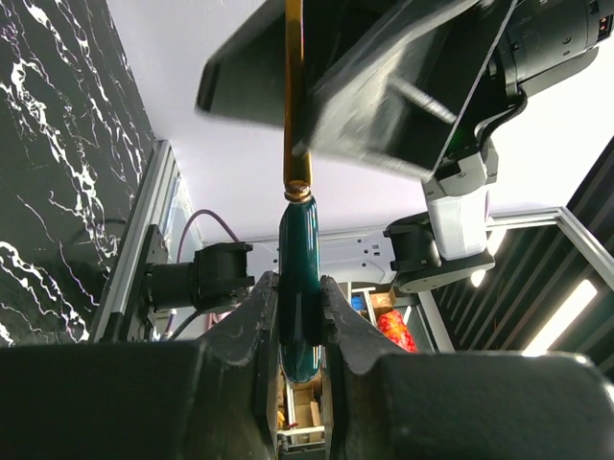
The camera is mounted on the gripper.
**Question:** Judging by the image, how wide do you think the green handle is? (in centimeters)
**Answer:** 1.3 centimeters

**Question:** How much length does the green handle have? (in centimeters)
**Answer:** 5.7 centimeters

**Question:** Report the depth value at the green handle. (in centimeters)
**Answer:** 12.1 centimeters

